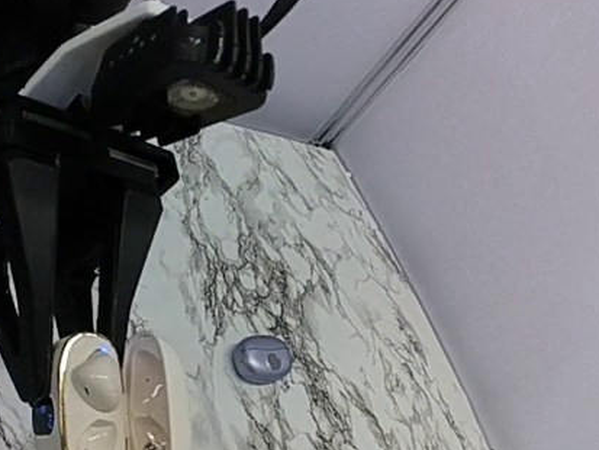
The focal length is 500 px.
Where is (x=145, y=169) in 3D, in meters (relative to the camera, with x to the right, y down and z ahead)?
(-0.061, -0.022, 0.191)

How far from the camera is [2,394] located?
0.310m

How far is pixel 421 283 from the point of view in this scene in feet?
2.706

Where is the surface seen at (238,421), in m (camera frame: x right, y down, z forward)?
(-0.053, 0.181, 0.435)

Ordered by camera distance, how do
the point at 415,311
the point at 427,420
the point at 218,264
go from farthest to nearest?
the point at 415,311 → the point at 427,420 → the point at 218,264

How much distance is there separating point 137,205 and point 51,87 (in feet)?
0.177

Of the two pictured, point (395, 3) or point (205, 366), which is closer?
point (205, 366)

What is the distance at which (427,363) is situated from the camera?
27.32 inches

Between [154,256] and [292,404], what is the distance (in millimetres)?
209

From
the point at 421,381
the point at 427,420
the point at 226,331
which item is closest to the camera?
the point at 226,331

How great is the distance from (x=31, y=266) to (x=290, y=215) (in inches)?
22.73

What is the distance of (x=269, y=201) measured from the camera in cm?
69.7

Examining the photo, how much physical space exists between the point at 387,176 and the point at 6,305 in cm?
79.6

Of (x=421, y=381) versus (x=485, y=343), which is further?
(x=485, y=343)

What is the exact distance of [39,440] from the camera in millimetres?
132

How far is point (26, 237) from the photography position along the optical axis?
0.138 metres

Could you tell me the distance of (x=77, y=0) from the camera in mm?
184

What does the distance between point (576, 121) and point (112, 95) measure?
71.6cm

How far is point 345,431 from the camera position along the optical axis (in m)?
0.511

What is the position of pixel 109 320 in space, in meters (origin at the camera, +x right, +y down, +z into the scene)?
(-0.064, 0.033, 0.160)

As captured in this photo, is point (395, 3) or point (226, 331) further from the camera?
point (395, 3)

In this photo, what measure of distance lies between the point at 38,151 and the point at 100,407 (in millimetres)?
86

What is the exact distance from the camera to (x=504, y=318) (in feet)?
2.348
